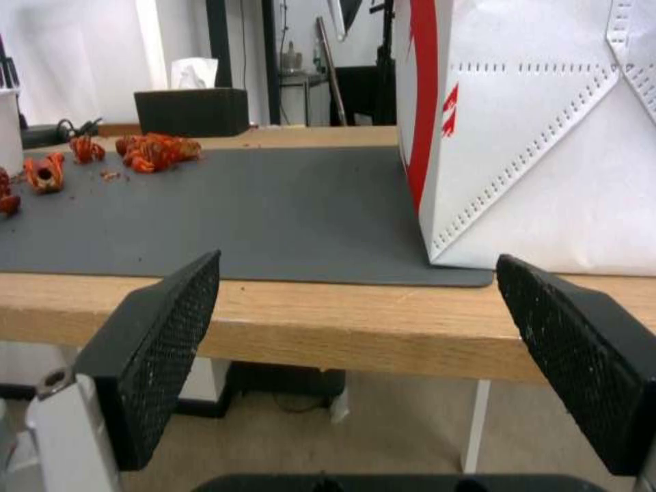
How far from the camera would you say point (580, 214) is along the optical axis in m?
0.187

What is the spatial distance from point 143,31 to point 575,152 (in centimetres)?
89.6

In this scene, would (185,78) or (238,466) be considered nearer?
(185,78)

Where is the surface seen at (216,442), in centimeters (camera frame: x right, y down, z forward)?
(-37.4, 48.5, 109.5)

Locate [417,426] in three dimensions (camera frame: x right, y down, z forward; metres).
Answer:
(0.296, 0.453, 1.116)

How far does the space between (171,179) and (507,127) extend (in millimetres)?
412

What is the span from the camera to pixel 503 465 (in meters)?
0.981

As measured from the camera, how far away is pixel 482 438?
105.0 cm

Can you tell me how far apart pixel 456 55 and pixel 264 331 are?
0.149 m

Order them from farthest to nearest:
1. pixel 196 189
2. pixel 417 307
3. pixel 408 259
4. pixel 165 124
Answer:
1. pixel 165 124
2. pixel 196 189
3. pixel 408 259
4. pixel 417 307

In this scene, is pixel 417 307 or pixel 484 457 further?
pixel 484 457

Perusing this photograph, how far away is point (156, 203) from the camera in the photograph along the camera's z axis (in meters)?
0.362

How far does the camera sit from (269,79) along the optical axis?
4.763 feet

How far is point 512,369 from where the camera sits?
16.5 centimetres

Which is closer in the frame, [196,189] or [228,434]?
[196,189]

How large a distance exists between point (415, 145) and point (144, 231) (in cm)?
24.2

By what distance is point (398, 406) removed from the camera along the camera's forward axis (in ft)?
3.868

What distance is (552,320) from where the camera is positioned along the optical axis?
92 millimetres

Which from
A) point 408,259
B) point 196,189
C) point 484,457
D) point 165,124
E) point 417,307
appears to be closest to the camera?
point 417,307

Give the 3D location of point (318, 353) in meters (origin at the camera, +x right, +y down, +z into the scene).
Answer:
(-0.006, 0.043, 0.178)

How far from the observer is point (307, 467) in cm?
101.6

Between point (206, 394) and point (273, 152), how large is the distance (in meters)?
0.847

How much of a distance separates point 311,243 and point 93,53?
87.3cm
